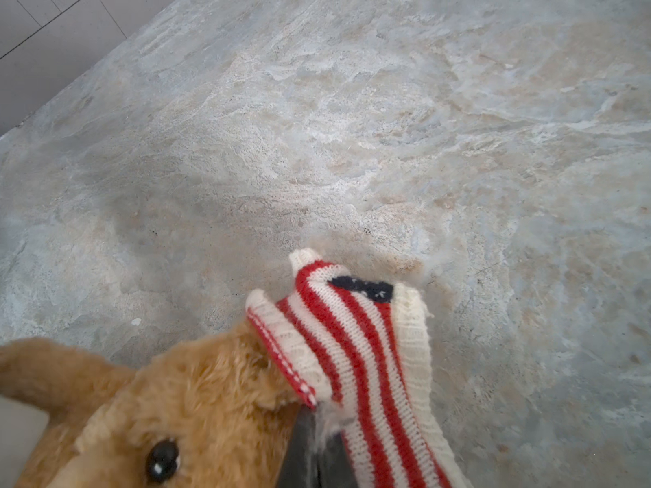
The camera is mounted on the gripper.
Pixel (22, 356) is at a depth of 13.3 centimeters.
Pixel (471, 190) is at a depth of 23.6 centimeters.
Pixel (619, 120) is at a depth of 24.2 centimeters.
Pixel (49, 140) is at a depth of 37.0 centimeters.
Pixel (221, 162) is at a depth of 29.7 centimeters.
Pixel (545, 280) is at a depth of 19.8 centimeters.
